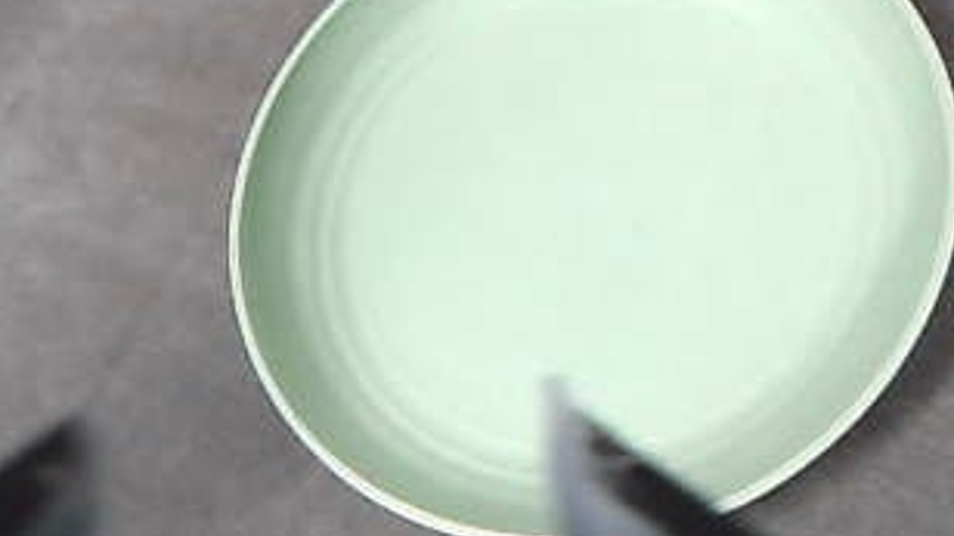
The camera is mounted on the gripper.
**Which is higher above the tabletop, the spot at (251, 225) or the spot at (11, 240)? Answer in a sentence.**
It's the spot at (251, 225).

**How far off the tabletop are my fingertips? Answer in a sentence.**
I'd estimate 23.6 cm.

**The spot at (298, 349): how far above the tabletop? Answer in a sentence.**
It's 1.7 cm up.

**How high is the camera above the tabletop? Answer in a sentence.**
It's 35.8 cm up.

